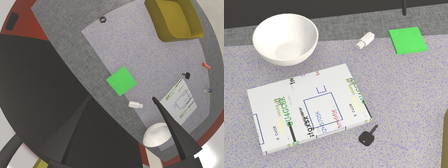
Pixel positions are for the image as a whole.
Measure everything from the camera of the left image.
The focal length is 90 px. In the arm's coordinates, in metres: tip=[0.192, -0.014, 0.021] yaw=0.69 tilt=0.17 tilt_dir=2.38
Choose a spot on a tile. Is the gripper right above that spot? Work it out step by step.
Tile: at (121, 81)
Going straight down, the gripper lands at: (120, 82)
Error right in the image: about 0.002 m
Error up in the image: about 0.004 m
Image right, in the arm's axes = (cos(yaw), sin(yaw)) = (cos(0.69), sin(0.69)) = (0.771, 0.637)
Image up, in the arm's axes = (-sin(yaw), cos(yaw)) = (-0.637, 0.771)
Move = error right * image right + error up * image up = 0.002 * (0.771, 0.637) + 0.004 * (-0.637, 0.771) = (-0.001, 0.004) m
New position = tip + move = (0.192, -0.014) + (-0.001, 0.004) = (0.191, -0.010) m
Distance to move = sqrt((-0.001)^2 + 0.004^2) = 0.004 m
Lined up (within 0.02 m)? 0.004 < 0.02, so yes
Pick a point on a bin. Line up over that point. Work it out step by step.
Bin: at (175, 20)
Going straight down, the gripper lands at: (120, 82)
Error right in the image: about 0.185 m
Error up in the image: about 0.235 m
Image right, in the arm's axes = (cos(yaw), sin(yaw)) = (cos(0.69), sin(0.69)) = (0.771, 0.637)
Image up, in the arm's axes = (-sin(yaw), cos(yaw)) = (-0.637, 0.771)
Move = error right * image right + error up * image up = 0.185 * (0.771, 0.637) + 0.235 * (-0.637, 0.771) = (-0.007, 0.299) m
New position = tip + move = (0.192, -0.014) + (-0.007, 0.299) = (0.185, 0.285) m
Distance to move = sqrt((-0.007)^2 + 0.299^2) = 0.299 m
Lined up before the move (within 0.02 m)? 0.299 >= 0.02, so no
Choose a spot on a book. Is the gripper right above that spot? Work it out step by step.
Book: at (179, 102)
Going straight down, the gripper lands at: (120, 82)
Error right in the image: about 0.230 m
Error up in the image: about -0.062 m
Image right, in the arm's axes = (cos(yaw), sin(yaw)) = (cos(0.69), sin(0.69)) = (0.771, 0.637)
Image up, in the arm's axes = (-sin(yaw), cos(yaw)) = (-0.637, 0.771)
Move = error right * image right + error up * image up = 0.230 * (0.771, 0.637) + (-0.062) * (-0.637, 0.771) = (0.217, 0.099) m
New position = tip + move = (0.192, -0.014) + (0.217, 0.099) = (0.409, 0.085) m
Distance to move = sqrt(0.217^2 + 0.099^2) = 0.239 m
Lined up (within 0.02 m)? 0.239 >= 0.02, so no
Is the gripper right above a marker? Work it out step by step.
Marker: at (206, 66)
Going straight down, the gripper lands at: (120, 82)
Error right in the image: about 0.365 m
Error up in the image: about 0.093 m
Image right, in the arm's axes = (cos(yaw), sin(yaw)) = (cos(0.69), sin(0.69)) = (0.771, 0.637)
Image up, in the arm's axes = (-sin(yaw), cos(yaw)) = (-0.637, 0.771)
Move = error right * image right + error up * image up = 0.365 * (0.771, 0.637) + 0.093 * (-0.637, 0.771) = (0.222, 0.304) m
New position = tip + move = (0.192, -0.014) + (0.222, 0.304) = (0.414, 0.290) m
Distance to move = sqrt(0.222^2 + 0.304^2) = 0.376 m
Lined up (within 0.02 m)? 0.376 >= 0.02, so no
